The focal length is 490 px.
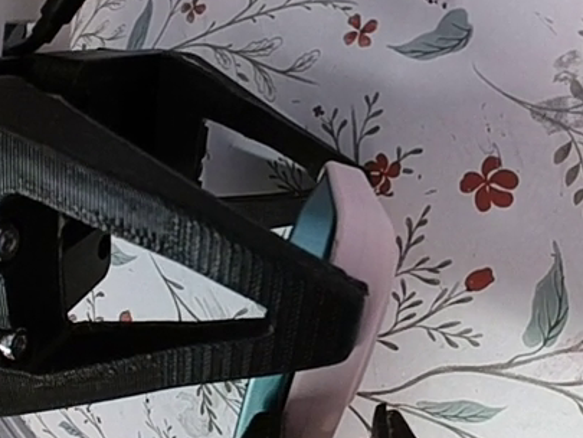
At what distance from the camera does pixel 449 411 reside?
0.489 ft

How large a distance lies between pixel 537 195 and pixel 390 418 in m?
0.083

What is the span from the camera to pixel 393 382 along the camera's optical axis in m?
0.159

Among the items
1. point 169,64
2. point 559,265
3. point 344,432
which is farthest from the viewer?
point 344,432

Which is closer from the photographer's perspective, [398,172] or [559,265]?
[559,265]

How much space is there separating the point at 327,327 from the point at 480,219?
3.16 inches

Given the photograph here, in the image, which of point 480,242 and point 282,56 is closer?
point 480,242

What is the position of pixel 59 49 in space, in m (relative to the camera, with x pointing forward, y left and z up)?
(0.132, 0.071, 0.050)

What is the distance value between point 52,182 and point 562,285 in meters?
0.133

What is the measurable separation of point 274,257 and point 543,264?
0.094 meters

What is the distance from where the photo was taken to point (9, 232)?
0.241 ft

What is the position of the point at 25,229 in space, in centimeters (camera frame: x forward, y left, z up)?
(7.8, 4.7, -0.3)

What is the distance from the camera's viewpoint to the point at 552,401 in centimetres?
13.1

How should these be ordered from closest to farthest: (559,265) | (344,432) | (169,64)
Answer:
(559,265) < (169,64) < (344,432)

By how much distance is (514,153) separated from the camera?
0.441 ft

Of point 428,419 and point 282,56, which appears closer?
point 428,419

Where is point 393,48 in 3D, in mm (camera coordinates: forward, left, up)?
(152, -33, 56)

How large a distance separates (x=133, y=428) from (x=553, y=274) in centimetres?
21.5

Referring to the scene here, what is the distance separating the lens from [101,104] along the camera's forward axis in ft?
0.405

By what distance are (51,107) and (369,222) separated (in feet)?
0.208

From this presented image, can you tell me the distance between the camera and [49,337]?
0.090 meters

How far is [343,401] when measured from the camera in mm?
94

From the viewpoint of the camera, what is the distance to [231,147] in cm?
19.0
